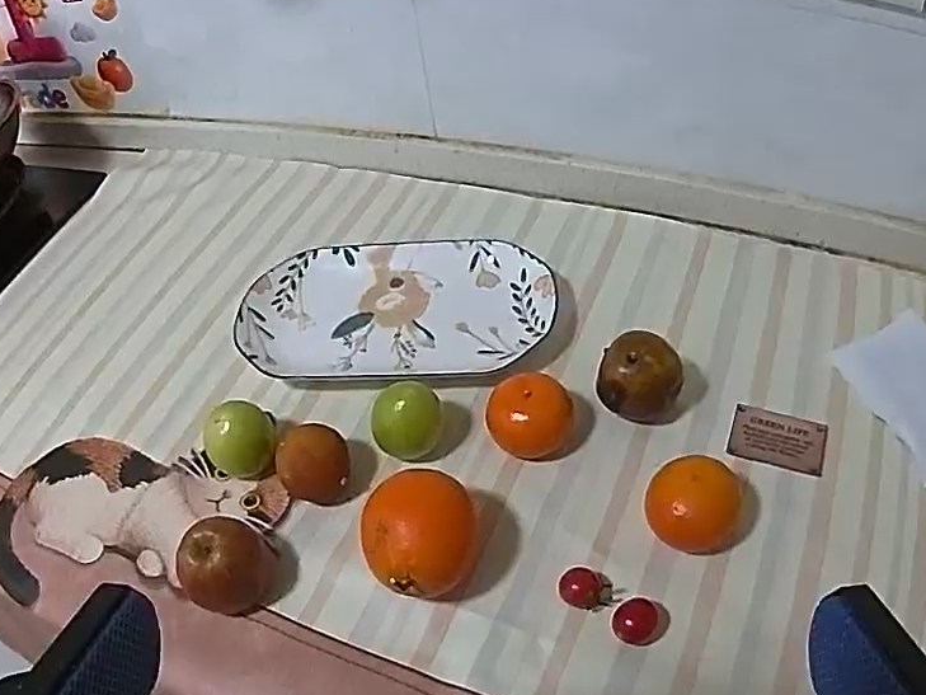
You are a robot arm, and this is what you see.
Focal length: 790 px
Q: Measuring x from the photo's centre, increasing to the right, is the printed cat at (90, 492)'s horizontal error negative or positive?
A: Negative.
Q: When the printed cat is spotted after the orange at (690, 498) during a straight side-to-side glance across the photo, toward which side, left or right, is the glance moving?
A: Left.
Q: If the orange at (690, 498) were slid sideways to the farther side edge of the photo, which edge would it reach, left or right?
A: Left.
